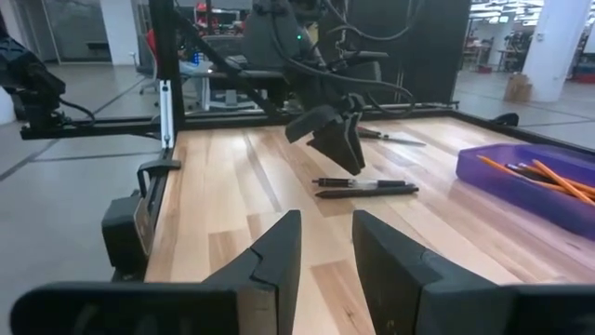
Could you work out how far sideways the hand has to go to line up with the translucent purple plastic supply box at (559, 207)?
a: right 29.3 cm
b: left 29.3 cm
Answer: a: right 29.3 cm
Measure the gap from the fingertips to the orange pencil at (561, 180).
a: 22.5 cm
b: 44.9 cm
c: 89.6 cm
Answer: b: 44.9 cm
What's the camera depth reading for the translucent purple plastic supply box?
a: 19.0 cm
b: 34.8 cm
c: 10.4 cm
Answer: b: 34.8 cm
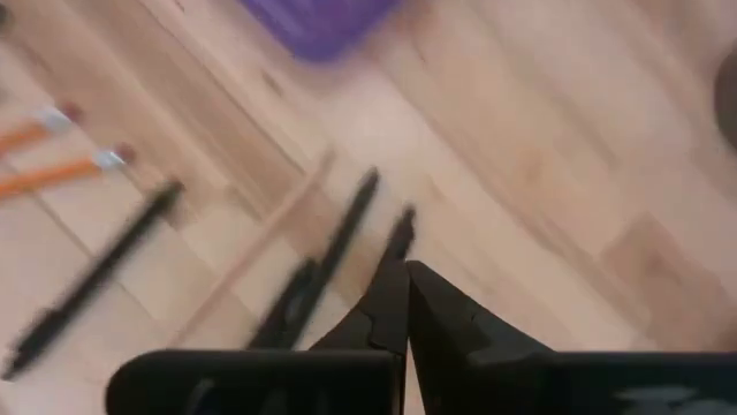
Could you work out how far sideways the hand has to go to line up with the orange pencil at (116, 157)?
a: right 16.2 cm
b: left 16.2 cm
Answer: b: left 16.2 cm
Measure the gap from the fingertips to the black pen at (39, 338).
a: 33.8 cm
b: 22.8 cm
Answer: b: 22.8 cm
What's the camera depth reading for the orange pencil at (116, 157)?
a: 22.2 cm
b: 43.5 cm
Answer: a: 22.2 cm
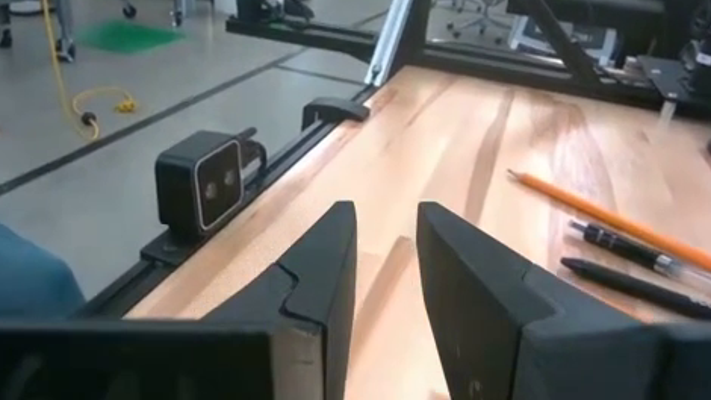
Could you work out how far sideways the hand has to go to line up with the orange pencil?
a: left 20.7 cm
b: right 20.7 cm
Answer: b: right 20.7 cm
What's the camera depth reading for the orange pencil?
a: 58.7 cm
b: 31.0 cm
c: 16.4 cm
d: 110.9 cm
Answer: b: 31.0 cm
